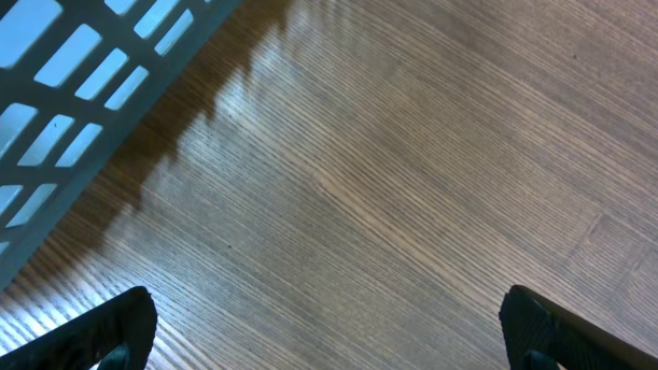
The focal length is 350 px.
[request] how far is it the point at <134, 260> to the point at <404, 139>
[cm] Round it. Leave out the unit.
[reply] 19
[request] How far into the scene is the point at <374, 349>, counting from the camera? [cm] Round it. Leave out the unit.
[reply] 22
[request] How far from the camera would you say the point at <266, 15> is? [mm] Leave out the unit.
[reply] 230
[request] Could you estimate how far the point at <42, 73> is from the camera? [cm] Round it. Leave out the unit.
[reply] 13
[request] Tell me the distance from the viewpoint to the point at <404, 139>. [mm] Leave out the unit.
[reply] 225
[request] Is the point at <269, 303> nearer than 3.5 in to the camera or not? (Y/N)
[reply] N
